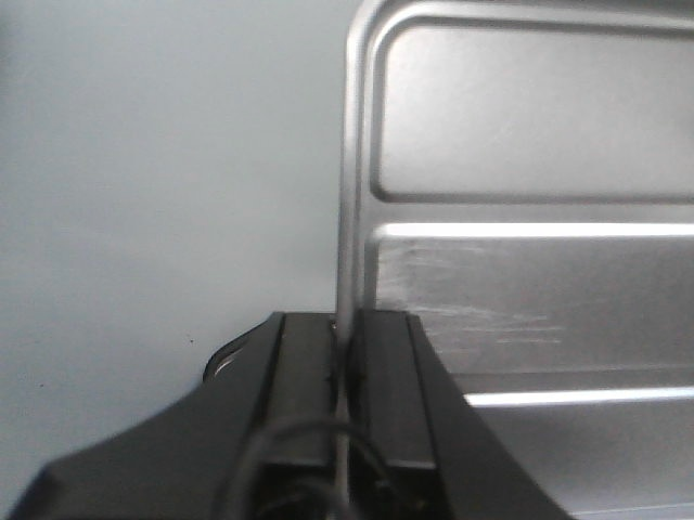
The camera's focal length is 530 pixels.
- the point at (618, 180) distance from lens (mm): 132
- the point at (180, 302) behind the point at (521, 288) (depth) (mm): 808
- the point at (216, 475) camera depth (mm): 60
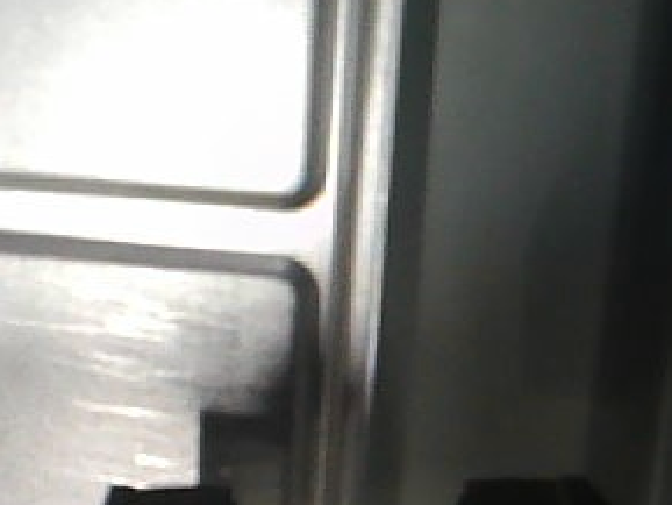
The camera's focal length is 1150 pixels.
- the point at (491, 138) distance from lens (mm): 143
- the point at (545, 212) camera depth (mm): 145
